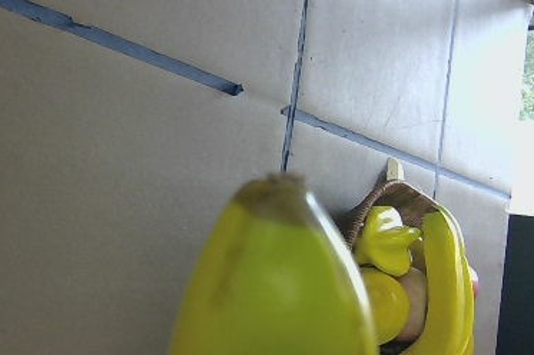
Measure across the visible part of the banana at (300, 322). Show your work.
Physical size ≈ 3.5 cm
Edge pixels: (178, 322), (371, 322)
Apparent size = 371 − 178 = 193 px
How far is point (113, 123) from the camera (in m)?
0.438
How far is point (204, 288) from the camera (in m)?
0.118
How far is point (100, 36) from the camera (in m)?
0.426
